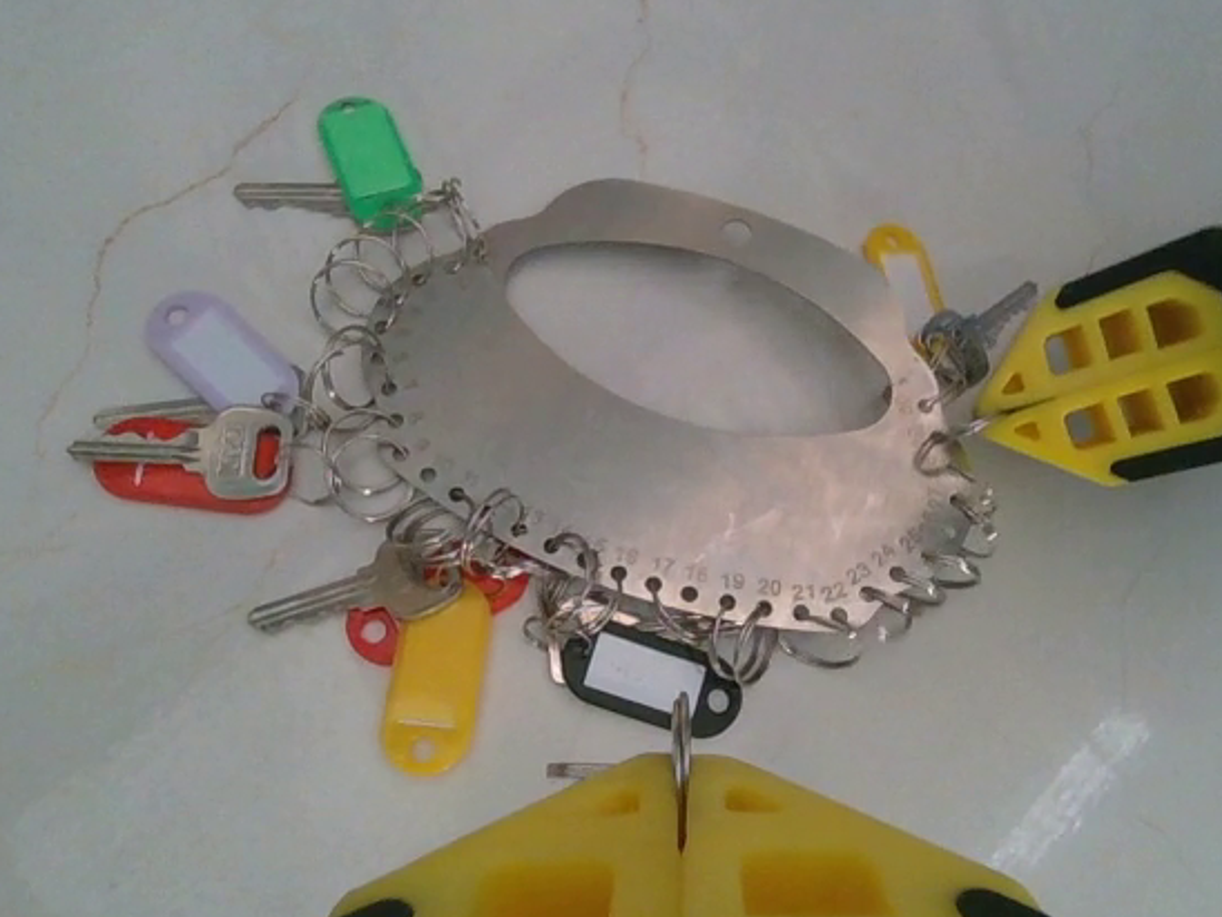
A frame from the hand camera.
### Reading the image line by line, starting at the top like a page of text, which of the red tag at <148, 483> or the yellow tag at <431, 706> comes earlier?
the red tag

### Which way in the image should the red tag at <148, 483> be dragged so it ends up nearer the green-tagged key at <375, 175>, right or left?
right

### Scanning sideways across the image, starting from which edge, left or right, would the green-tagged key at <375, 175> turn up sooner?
left

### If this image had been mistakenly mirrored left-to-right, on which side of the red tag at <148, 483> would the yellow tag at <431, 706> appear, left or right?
left

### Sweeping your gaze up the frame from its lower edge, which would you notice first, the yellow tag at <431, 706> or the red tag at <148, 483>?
the yellow tag

